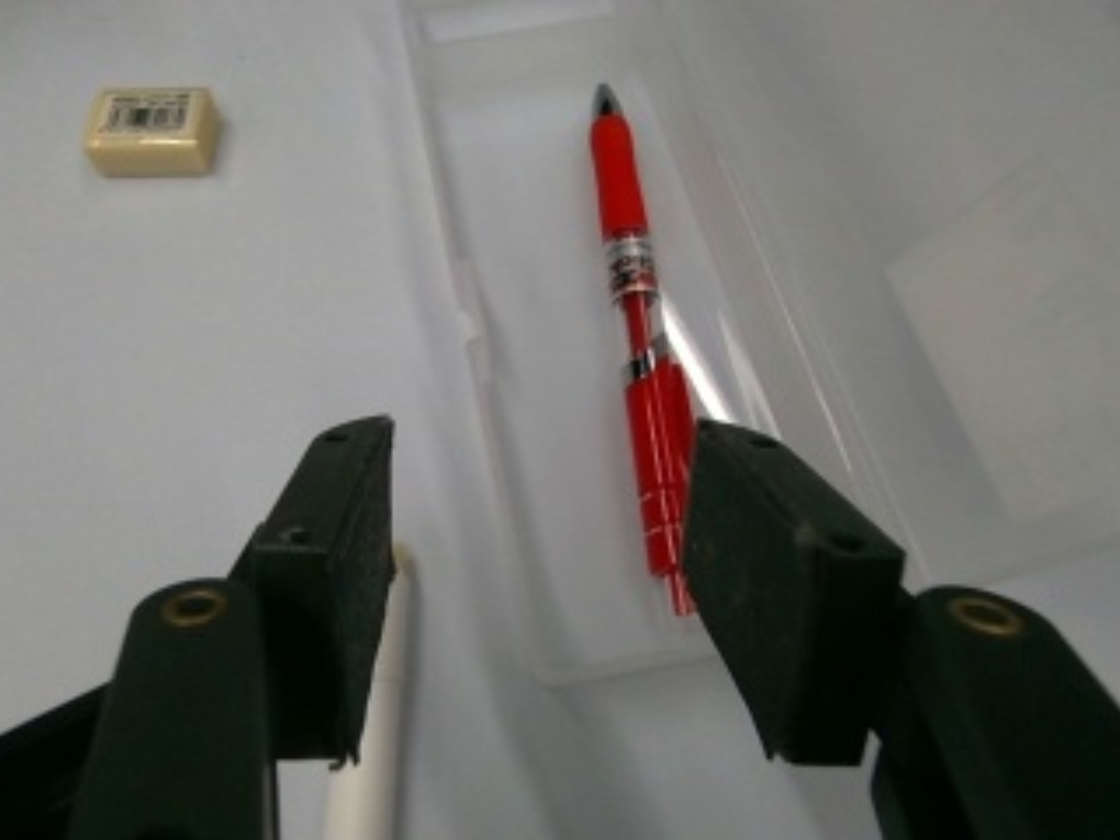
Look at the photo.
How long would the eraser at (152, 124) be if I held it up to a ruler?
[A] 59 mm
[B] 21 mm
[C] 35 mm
C
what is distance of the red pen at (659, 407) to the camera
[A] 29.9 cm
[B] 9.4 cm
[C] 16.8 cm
C
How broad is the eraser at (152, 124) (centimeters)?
2.4 cm.
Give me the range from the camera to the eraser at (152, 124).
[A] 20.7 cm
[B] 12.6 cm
A
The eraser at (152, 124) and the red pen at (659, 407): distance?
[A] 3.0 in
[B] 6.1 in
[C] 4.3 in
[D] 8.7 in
B
